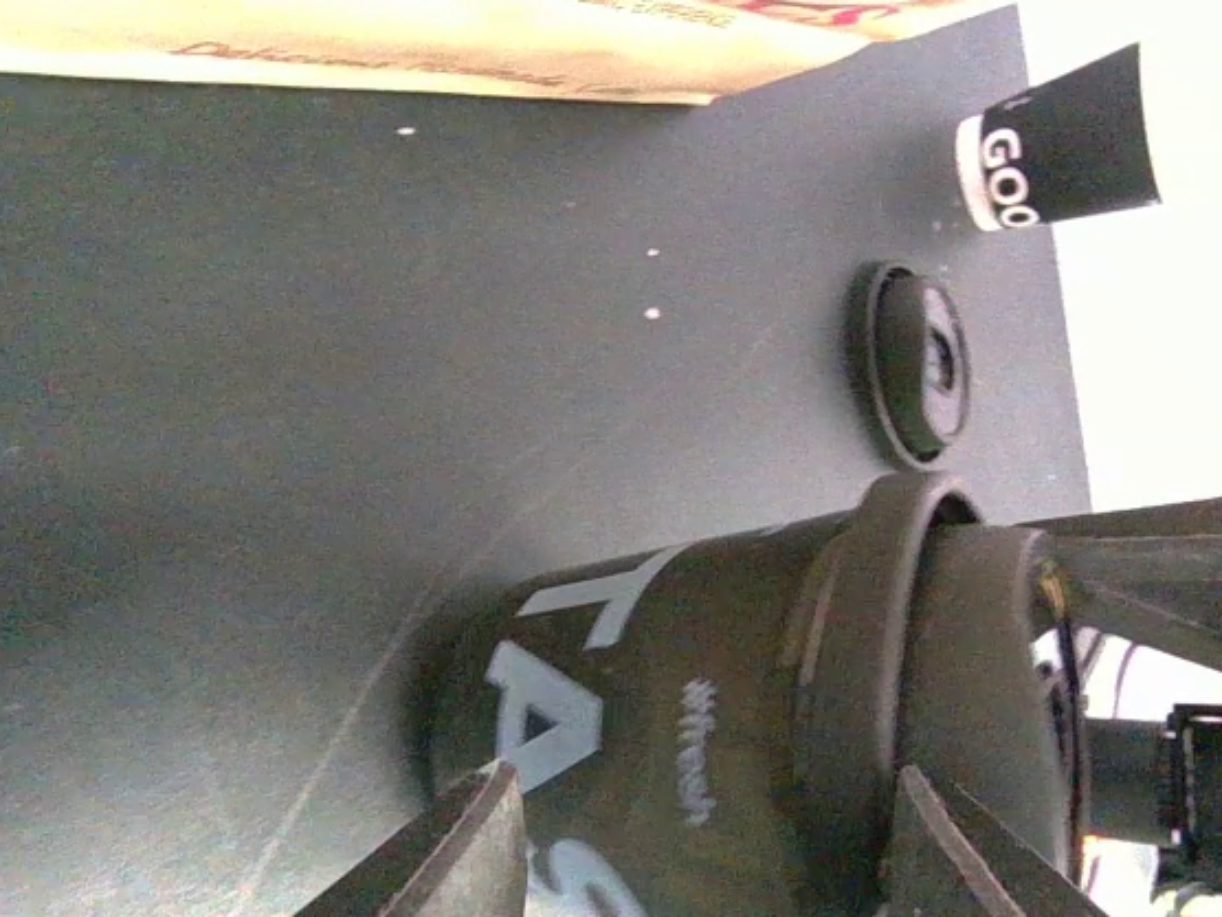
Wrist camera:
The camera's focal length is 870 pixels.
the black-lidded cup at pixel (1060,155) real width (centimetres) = 9.0
